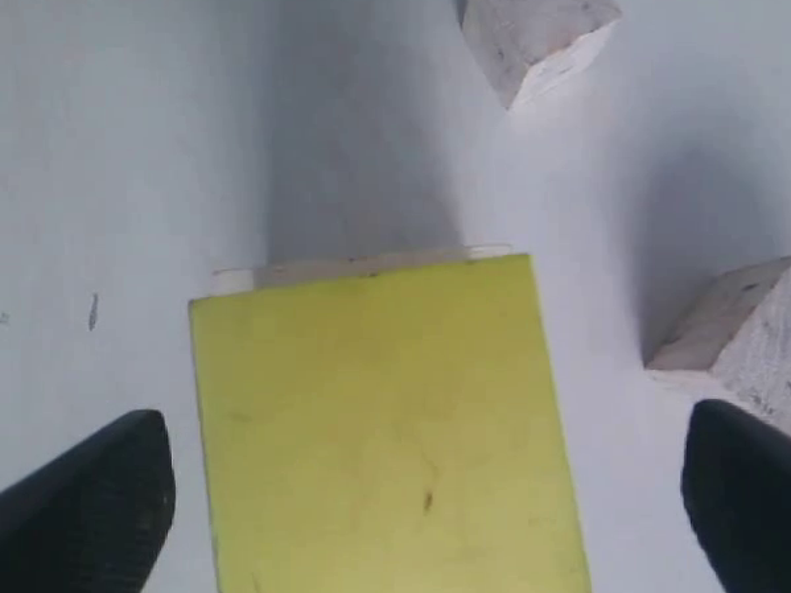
The planar move that aligns the end effector with the large pale wood cube at (535, 32) is 41 millimeters right and 73 millimeters up.
The approach-axis offset between the TCP and the large pale wood cube at (535, 32) is 144 millimeters.
